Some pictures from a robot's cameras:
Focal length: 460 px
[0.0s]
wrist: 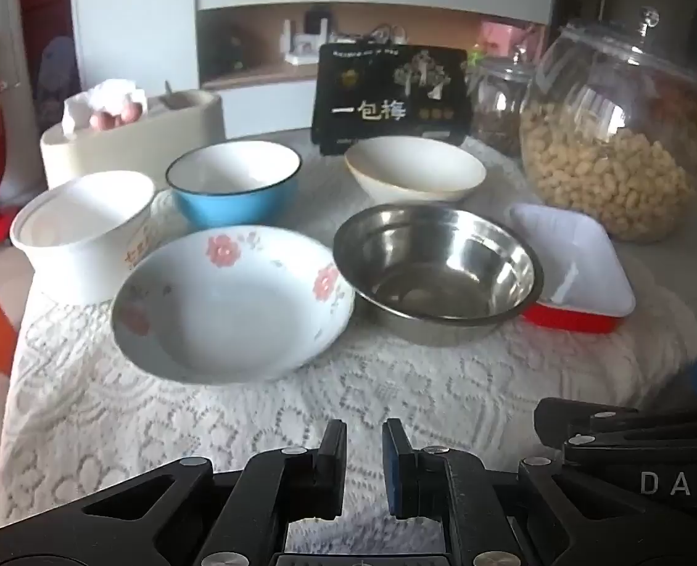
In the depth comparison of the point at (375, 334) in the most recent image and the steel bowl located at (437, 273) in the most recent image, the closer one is the point at (375, 334) in the most recent image.
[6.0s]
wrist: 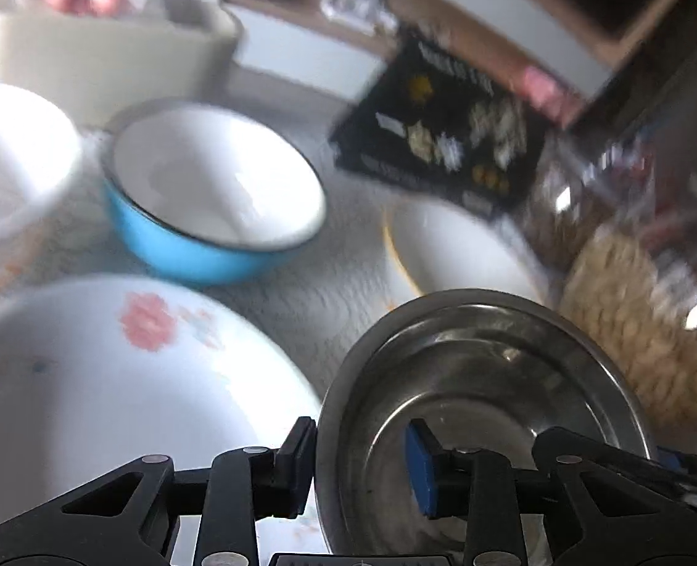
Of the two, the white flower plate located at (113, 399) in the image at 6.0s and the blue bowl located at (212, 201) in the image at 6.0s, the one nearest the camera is the white flower plate.
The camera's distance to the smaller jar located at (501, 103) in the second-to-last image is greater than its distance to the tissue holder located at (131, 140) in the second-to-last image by 167 mm.
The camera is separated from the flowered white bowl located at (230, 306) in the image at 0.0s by 377 mm.
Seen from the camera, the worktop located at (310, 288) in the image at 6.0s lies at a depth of 334 mm.
